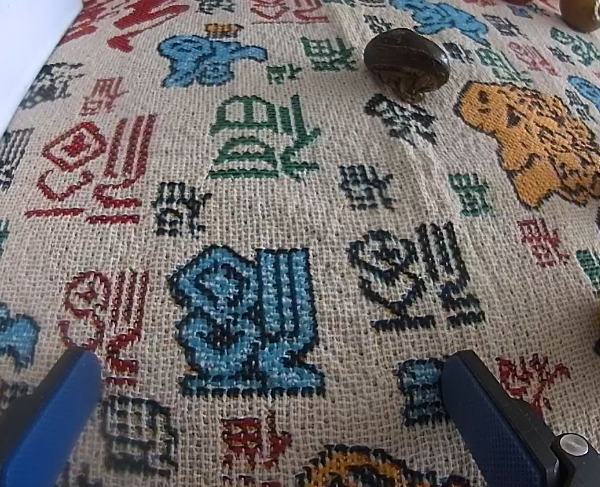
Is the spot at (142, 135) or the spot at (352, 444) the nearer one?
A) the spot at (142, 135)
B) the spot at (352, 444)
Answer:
B
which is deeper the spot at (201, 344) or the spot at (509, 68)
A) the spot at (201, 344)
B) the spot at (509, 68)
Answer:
B
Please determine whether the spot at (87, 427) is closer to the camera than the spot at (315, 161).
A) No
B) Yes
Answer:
B
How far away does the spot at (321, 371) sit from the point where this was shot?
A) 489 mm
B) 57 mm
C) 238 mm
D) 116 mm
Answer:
D
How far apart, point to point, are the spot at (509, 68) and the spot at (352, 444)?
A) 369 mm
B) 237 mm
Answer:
B
